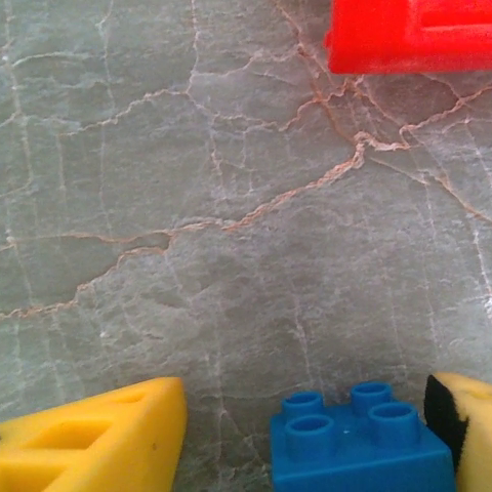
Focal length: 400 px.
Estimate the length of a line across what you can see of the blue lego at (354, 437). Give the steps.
Real size ≈ 3.3 cm
Opposite edges: (271, 437), (437, 437)
Apparent size = 437 - 271 = 166 px
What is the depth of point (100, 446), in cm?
6.2
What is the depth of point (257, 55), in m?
0.103
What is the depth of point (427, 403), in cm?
9.0
